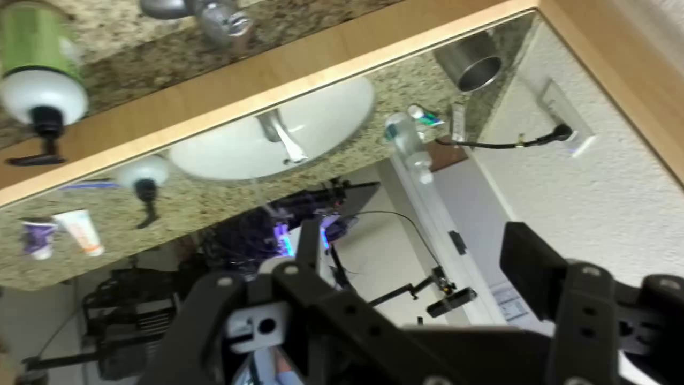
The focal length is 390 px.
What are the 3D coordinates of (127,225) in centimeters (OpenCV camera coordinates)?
(-47.9, 7.4, 87.6)

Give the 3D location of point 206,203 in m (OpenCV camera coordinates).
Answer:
(-0.317, 0.026, 0.922)

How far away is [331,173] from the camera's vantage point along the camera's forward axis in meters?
1.020

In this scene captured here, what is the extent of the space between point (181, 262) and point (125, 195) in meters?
1.795

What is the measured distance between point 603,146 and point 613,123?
0.154 feet

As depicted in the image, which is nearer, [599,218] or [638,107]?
[638,107]

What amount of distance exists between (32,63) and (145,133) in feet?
0.377

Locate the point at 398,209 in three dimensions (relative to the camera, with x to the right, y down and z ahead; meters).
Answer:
(0.296, 0.087, 2.062)

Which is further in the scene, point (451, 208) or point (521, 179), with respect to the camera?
point (451, 208)

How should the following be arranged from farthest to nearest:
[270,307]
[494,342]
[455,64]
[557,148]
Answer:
[557,148] → [455,64] → [270,307] → [494,342]

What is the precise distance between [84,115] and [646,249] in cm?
78.7

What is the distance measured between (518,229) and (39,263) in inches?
41.29

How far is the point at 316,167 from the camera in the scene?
0.959 m

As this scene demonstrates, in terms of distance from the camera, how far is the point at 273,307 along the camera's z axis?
11.2 centimetres

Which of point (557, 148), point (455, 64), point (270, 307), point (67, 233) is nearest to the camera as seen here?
point (270, 307)

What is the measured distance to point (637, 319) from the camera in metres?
0.113

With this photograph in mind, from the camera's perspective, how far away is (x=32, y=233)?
728 millimetres

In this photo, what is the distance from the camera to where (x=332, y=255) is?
207.0 centimetres

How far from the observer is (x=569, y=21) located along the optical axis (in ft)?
1.495

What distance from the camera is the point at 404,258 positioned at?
6.971ft

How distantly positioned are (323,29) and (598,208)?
0.534 m

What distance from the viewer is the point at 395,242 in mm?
2163

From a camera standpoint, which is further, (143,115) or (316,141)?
(316,141)
